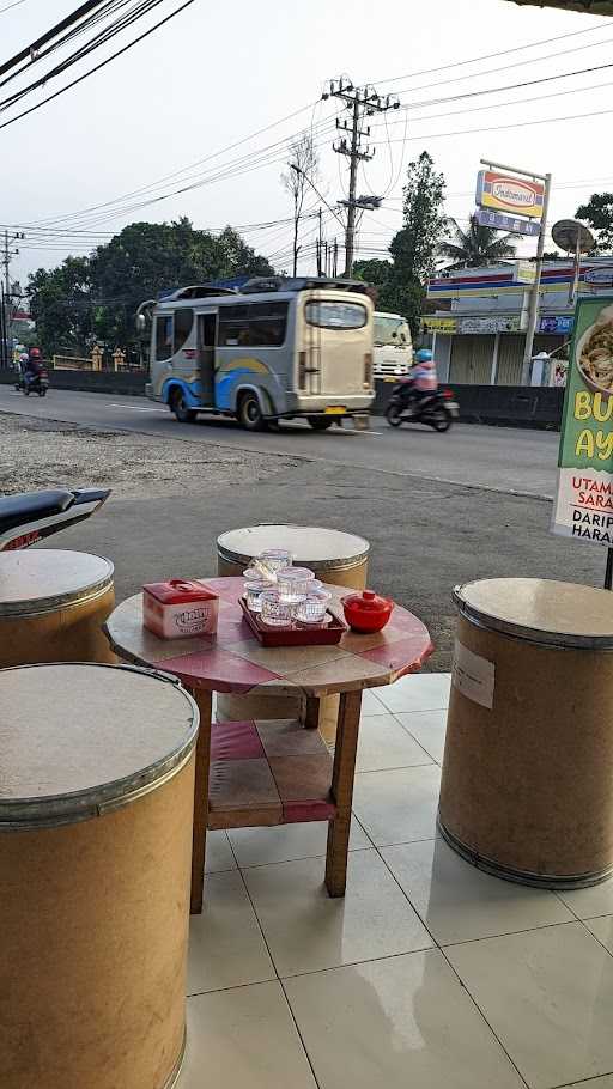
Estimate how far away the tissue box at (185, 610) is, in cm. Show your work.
Endpoints: (142, 610), (218, 610)
Physical size ≈ 22.5 cm
Size in pixels = 218 - 142 = 76 px
Focal length ≈ 780 px
Depth = focal length * physical size / size in pixels = 780 * 22.5 / 76 = 230.9 cm
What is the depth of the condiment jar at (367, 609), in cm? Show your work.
Endpoints: (343, 609), (393, 609)
Physical size ≈ 15.7 cm
Size in pixels = 393 - 343 = 50 px
Depth = focal length * physical size / size in pixels = 780 * 15.7 / 50 = 244.9 cm
